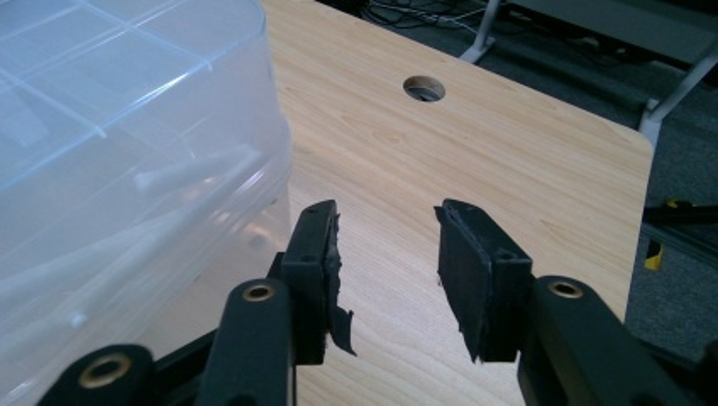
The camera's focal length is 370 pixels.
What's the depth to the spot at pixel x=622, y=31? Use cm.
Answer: ~135.8cm
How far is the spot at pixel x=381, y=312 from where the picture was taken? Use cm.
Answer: ~26.6cm
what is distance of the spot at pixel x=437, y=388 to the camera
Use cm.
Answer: ~23.8cm
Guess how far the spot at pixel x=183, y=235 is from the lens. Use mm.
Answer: ~163mm
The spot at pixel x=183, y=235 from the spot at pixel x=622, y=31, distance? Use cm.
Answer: ~172.6cm
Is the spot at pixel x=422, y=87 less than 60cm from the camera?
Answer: Yes
